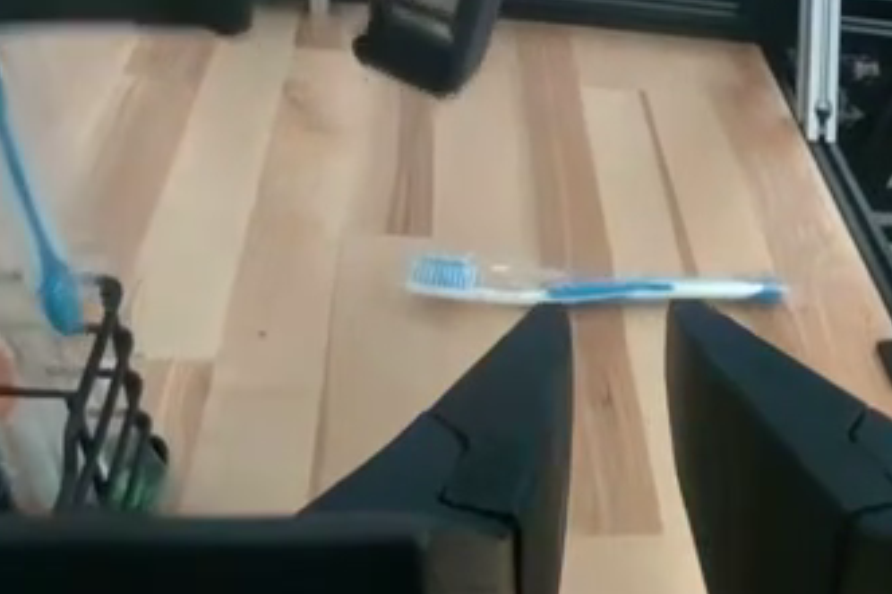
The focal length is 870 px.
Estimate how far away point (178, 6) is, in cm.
20.6
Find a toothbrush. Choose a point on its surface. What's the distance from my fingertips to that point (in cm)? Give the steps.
Where the fingertips would meet: pixel (626, 335), depth ≈ 11.0 cm
Toothbrush: pixel (447, 278), depth ≈ 40.7 cm
Forward = object depth − fingertip depth = 40.7 − 11.0 = 29.7 cm
Right of the fingertips ≈ -5.6 cm
Down from the fingertips ≈ 2.5 cm
Distance = √(forward² + right² + down²) = √(29.7² + (-5.6)² + 2.5²) = 30.3 cm
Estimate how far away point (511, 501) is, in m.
0.059
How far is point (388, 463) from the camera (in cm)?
6.5
